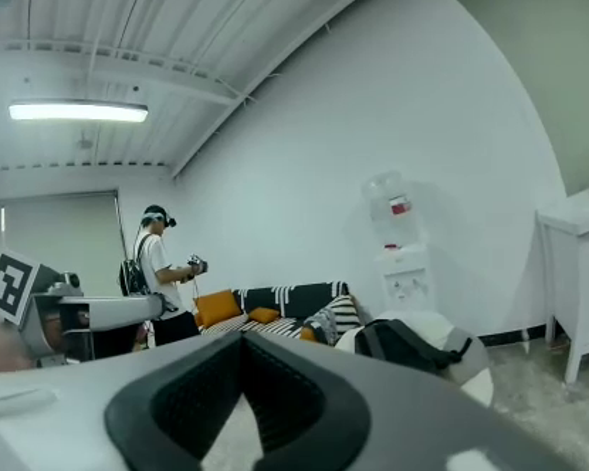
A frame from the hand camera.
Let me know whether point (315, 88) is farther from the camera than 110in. no
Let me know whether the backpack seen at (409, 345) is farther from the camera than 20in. yes
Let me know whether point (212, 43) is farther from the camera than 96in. no
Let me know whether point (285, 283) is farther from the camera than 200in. no
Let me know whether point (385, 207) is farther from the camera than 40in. yes
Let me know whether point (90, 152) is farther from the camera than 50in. yes
